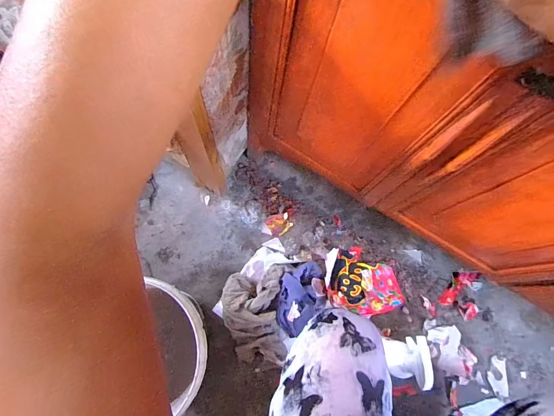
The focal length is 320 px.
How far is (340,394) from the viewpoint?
406 mm

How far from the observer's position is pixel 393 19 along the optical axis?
33.7 cm

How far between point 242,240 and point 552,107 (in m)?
0.646

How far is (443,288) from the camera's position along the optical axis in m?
0.844

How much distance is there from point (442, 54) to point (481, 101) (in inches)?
2.62

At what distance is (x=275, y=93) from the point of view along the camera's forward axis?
55.6 cm

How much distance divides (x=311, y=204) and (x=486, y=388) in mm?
582

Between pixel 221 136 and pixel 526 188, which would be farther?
pixel 221 136

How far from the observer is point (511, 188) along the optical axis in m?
0.455

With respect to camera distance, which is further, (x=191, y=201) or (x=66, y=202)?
(x=191, y=201)

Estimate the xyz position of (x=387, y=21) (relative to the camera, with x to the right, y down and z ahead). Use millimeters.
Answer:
(112, -191, 342)

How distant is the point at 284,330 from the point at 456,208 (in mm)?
448

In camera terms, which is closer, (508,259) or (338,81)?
(338,81)

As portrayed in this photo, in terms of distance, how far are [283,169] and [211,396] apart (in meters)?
0.585

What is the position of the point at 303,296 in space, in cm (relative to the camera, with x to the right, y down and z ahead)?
(5.8, 20.6, 76.1)

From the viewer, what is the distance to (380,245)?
0.860 m

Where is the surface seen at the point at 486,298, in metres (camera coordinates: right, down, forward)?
(0.514, 0.224, 0.839)

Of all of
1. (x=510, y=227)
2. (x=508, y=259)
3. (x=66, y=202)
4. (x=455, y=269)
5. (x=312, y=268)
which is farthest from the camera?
(x=455, y=269)

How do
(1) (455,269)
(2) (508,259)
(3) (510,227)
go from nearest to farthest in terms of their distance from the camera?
(3) (510,227) < (2) (508,259) < (1) (455,269)

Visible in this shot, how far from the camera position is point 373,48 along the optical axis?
37.7 centimetres

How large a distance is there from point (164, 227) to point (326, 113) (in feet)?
1.688

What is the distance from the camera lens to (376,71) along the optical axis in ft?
1.316

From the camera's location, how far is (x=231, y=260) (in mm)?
816
